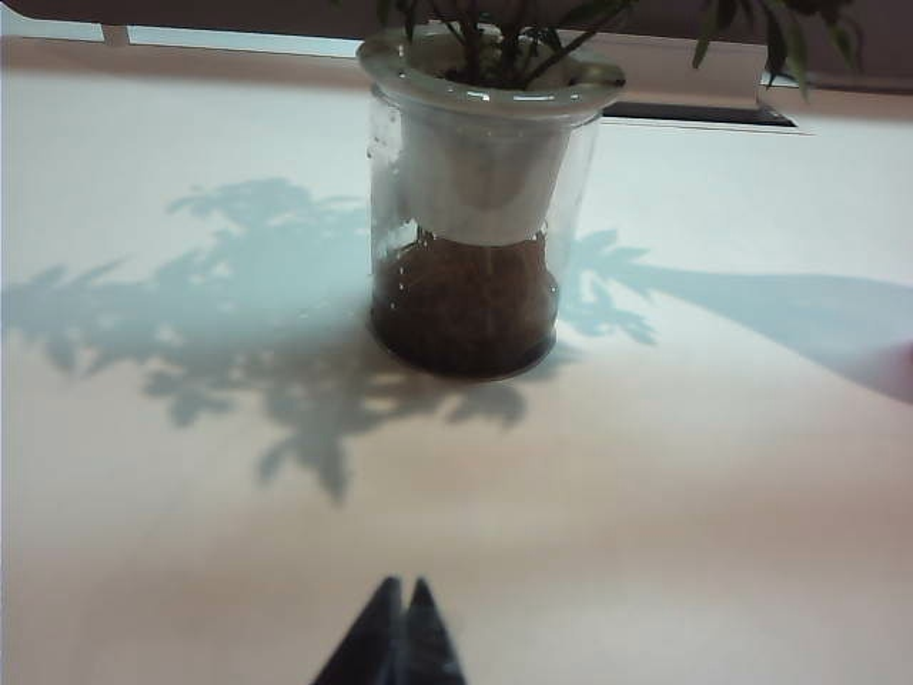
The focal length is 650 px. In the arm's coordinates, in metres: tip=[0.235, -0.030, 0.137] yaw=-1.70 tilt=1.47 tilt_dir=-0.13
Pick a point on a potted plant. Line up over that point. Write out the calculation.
Potted plant: pixel (477, 213)
Where the gripper would land: below the image
Gap right in the image ~ 0.012 m
Gap up in the image ~ 0.203 m
Image right, in the arm's axes = (cos(yaw), sin(yaw)) = (cos(-1.70), sin(-1.70)) = (-0.129, -0.992)
Image up, in the arm's axes = (-sin(yaw), cos(yaw)) = (0.992, -0.129)
Move = gap right * image right + gap up * image up = 0.012 * (-0.129, -0.992) + 0.203 * (0.992, -0.129) = (0.200, -0.038) m
New position = tip + move = (0.235, -0.030) + (0.200, -0.038) = (0.435, -0.068) m
Length of the move = sqrt(0.200**2 + (-0.038)**2) = 0.204 m
Lined up already (within 0.02 m)? 0.204 >= 0.02, so no
